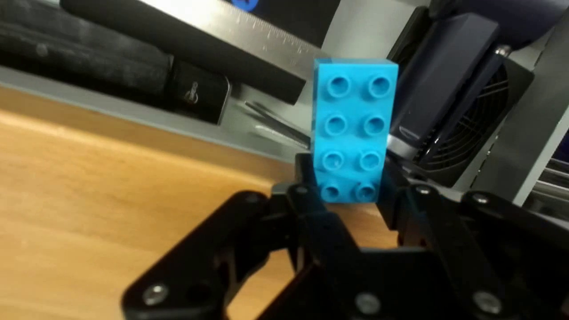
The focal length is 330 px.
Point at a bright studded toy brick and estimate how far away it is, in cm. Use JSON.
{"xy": [354, 81], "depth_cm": 13.8}
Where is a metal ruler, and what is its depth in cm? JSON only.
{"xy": [212, 16], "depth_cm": 26.2}
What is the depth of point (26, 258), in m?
0.185
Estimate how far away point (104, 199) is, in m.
0.174
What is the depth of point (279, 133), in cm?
32.8
